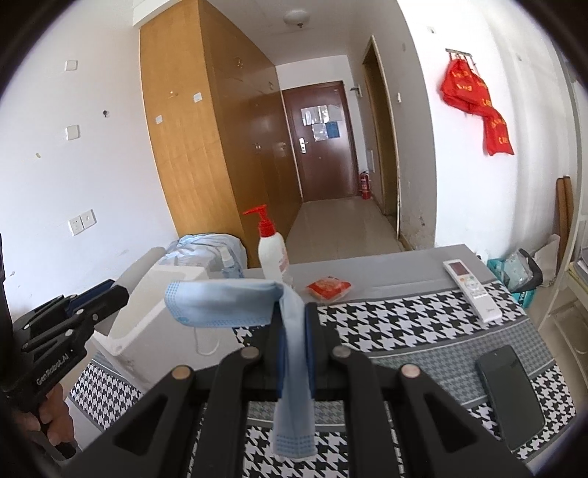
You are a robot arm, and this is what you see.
### How far away does the blue face mask seen at [224, 302] sit from the point where this was shot in cm?
11.7cm

### which one is more distant the small spray bottle seen at [228, 263] or the foam box seen at [162, 313]
the small spray bottle

### Let me know the depth of the houndstooth cloth seen at [404, 324]. (Unit: cm)
32.8cm

### How much distance lies between the small spray bottle seen at [228, 263] and the foam box seen at [162, 313], point to point in cm?
23.1cm

### depth of the red packet seen at [329, 287]
(Unit: cm)
42.4cm

### distance the houndstooth cloth seen at [404, 324] and the blue face mask seen at [224, 302]
(Unit: cm)
32.1cm

### Need depth of the white remote seen at [470, 291] from the camera. (Unit: cm)
31.6cm

### the surface at [366, 174] further than 200cm from cam
yes

